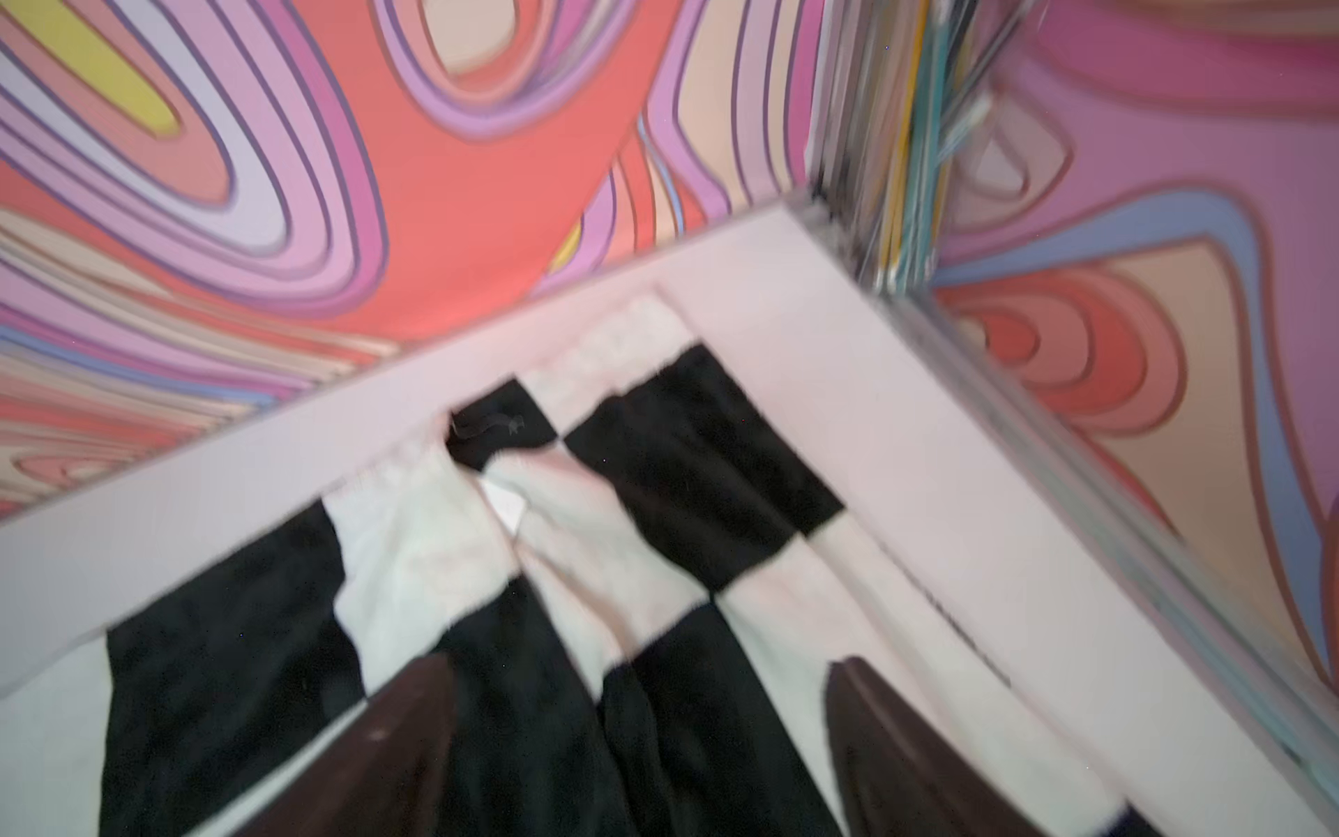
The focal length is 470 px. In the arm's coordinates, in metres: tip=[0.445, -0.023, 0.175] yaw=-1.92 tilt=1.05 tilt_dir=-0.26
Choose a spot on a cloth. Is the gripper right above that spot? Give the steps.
Cloth: pixel (699, 655)
Spot straight below the gripper: (709, 724)
Gap right in the image ≈ -0.003 m
Gap up in the image ≈ 0.029 m
Image right, in the arm's axes = (cos(yaw), sin(yaw)) = (cos(-1.92), sin(-1.92)) = (-0.342, -0.940)
Image up, in the arm's axes = (-sin(yaw), cos(yaw)) = (0.940, -0.342)
Move = gap right * image right + gap up * image up = -0.003 * (-0.342, -0.940) + 0.029 * (0.940, -0.342) = (0.028, -0.007) m
New position = tip + move = (0.445, -0.023) + (0.028, -0.007) = (0.473, -0.030) m
Distance to move = sqrt(0.028^2 + (-0.007)^2) = 0.029 m
Lined up (within 0.02 m)? 0.029 >= 0.02, so no
